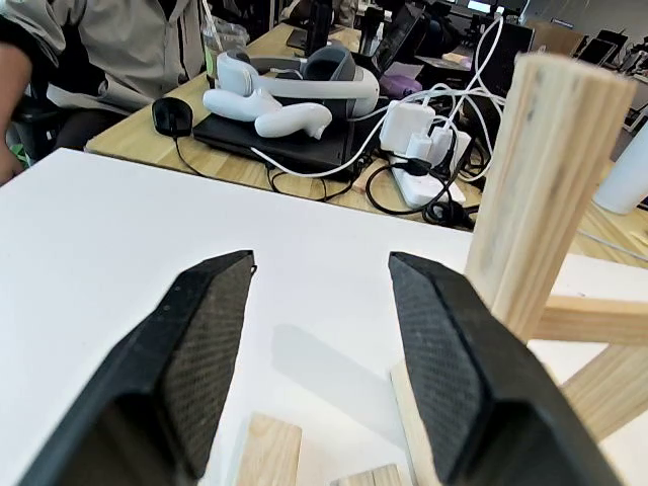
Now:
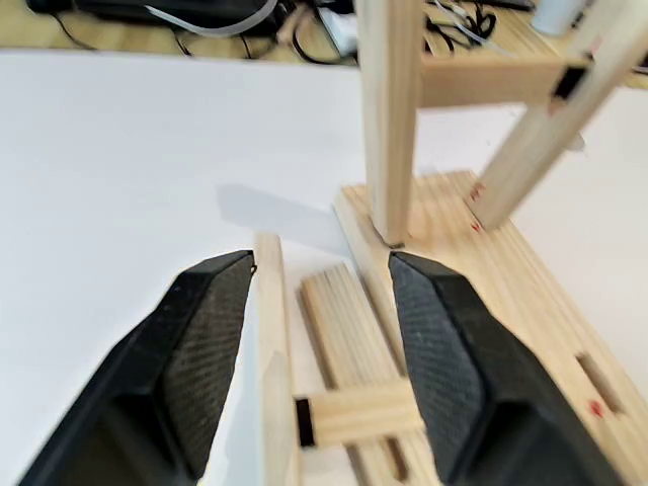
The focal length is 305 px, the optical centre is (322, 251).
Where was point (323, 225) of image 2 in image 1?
[377, 396]
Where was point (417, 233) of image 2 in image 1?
hidden
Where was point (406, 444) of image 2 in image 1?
out of view
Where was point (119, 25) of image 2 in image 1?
[225, 156]
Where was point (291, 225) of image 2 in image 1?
[342, 389]
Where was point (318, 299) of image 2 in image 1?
out of view
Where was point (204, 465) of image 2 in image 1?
on the gripper
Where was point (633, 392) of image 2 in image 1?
out of view
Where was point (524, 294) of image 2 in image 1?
out of view
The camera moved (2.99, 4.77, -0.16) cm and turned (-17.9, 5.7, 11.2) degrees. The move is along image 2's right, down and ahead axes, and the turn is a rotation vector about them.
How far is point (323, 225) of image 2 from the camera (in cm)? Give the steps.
Same point in image 1: (377, 396)
Lens distortion: small
With the camera's turn undone = (377, 396) rotated by (17.9, -5.7, -11.2) degrees = (358, 282)
Disparity in y = 282 - 225 = 57 px
Pixels from centre = 282 - 251 = 31 px
Depth = (focal length * move down - pixels from centre * move ahead) / disparity = (305 * 4.77 - 31 * (-0.16)) / 57 = (1454.85 - (-4.96)) / 57 = 1459.81 / 57 = 25.6 cm
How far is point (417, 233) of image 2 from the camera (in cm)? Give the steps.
Same point in image 1: hidden, so can't triangulate
Estimated depth ≈ 23.9 cm
